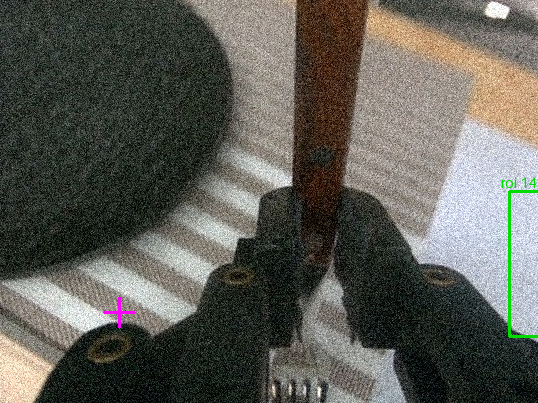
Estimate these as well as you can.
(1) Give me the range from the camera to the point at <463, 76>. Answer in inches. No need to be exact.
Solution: Looks like 11in.
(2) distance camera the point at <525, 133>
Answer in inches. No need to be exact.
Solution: Roughly 10in from the viewpoint.
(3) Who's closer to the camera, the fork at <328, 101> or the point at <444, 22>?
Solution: The fork at <328, 101> sits closer.
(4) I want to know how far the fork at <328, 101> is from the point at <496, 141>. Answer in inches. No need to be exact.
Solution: ~8in
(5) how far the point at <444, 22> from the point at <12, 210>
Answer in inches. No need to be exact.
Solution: Close to 56in.
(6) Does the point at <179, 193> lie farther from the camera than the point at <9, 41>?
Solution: no
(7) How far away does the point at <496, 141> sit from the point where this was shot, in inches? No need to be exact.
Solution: Maybe 9in.
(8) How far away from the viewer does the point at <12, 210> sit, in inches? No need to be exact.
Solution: Maybe 7in.
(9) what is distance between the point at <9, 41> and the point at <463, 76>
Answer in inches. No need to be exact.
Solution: It's about 12in.
